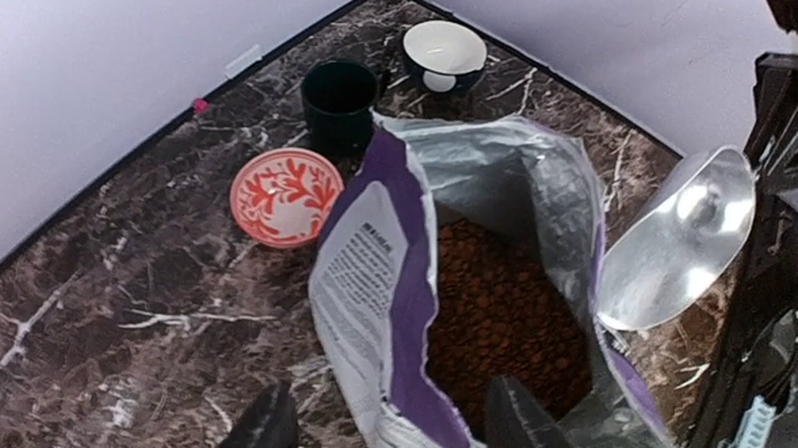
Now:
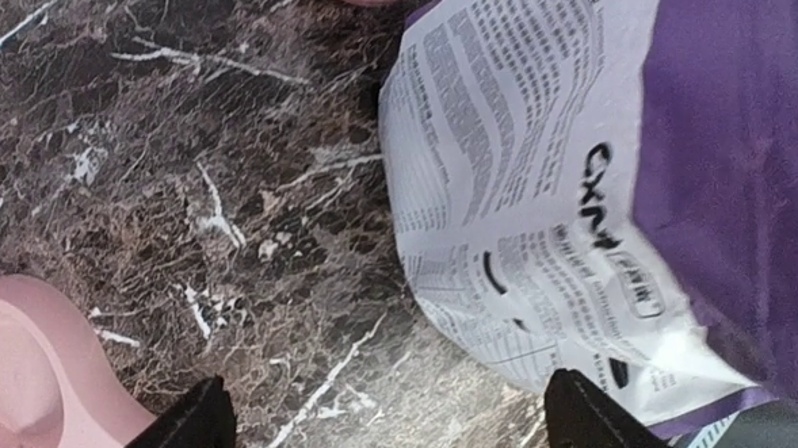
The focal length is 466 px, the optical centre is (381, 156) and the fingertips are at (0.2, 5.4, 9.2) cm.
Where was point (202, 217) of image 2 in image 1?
[219, 436]
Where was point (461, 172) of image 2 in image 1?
[369, 371]
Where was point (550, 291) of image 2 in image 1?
[410, 442]
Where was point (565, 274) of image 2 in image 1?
[404, 431]
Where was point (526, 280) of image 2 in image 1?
[395, 438]
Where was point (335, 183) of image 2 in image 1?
[313, 388]
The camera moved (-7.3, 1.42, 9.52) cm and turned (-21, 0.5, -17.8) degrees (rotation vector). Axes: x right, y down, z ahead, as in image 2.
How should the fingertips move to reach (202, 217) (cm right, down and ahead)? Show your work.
Match in image 1: (219, 436)
Lens distortion: too large to triangulate
Depth ≈ 32.2 cm
Right of the camera ≈ -13.1 cm
Down from the camera ≈ 4.5 cm
From the fingertips = (right, down, depth) - fingertips = (-13.1, 4.5, 32.2) - (0.2, 5.4, 9.2) = (-13.3, -0.9, 23.0) cm
Is that point where the fingertips would close? no
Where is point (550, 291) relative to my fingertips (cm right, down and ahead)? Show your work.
Match in image 1: (410, 442)
Lens distortion: too large to triangulate
Depth ≈ 13.7 cm
Right of the camera ≈ 5.4 cm
Down from the camera ≈ 4.3 cm
From the fingertips = (right, down, depth) - fingertips = (5.4, 4.3, 13.7) - (0.2, 5.4, 9.2) = (5.2, -1.1, 4.5) cm
Is that point where the fingertips would close? no
